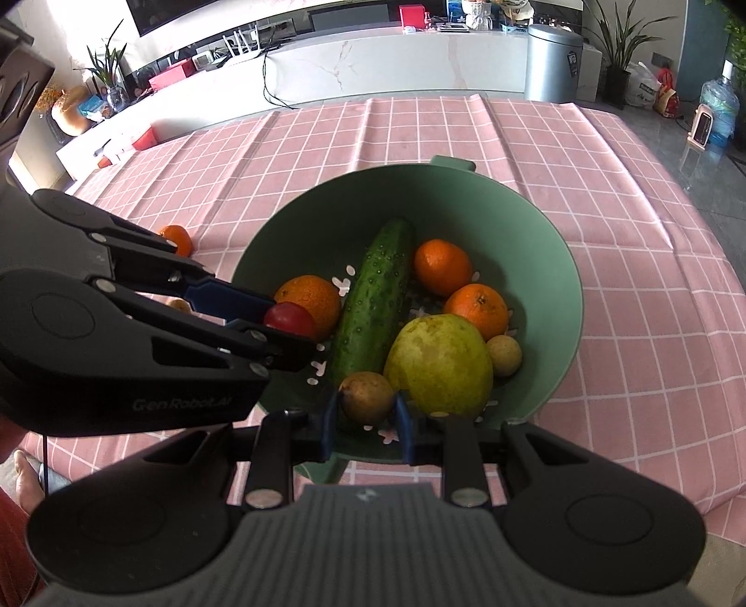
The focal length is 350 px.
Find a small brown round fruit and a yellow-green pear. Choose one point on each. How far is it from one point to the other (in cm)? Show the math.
Small brown round fruit: pixel (365, 397), depth: about 13.8 cm
Yellow-green pear: pixel (438, 364), depth: about 16.9 cm
Gap in the image plane: about 3.7 cm
Depth gap = 16.9 - 13.8 = 3.1 cm
Distance = sqrt(gap in the image plane^2 + depth gap^2) = sqrt(3.7^2 + 3.1^2) = 4.8 cm
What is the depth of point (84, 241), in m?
0.098
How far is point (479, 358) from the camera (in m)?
0.172
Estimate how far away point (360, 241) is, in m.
0.265
